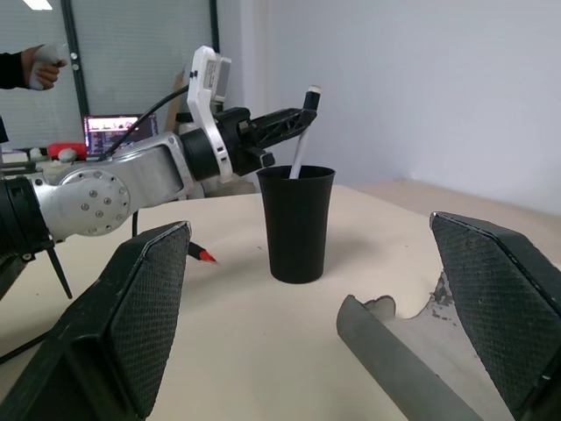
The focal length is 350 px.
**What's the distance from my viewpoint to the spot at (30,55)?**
87.3 cm.

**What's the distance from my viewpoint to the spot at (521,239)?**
7.3 cm.

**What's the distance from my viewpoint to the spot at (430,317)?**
29.7 cm.

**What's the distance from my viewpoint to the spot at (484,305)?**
7.6 cm.

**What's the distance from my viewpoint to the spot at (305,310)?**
32.3 cm.

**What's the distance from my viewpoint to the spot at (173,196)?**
30.8 cm.

